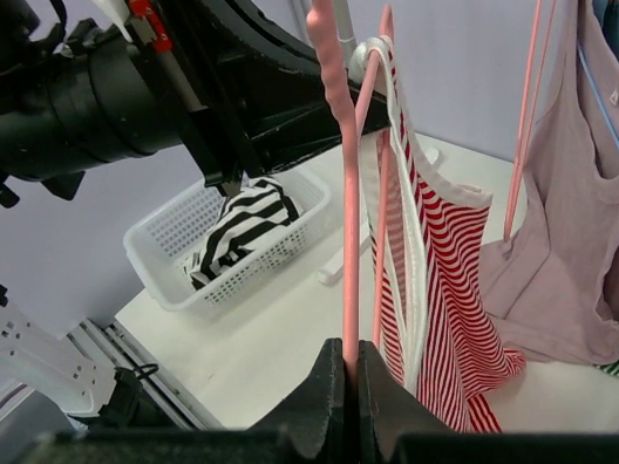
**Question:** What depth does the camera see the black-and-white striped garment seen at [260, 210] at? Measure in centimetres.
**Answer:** Somewhere near 84.7 centimetres.

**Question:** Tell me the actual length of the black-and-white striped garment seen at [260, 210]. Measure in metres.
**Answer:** It comes to about 0.241 metres.

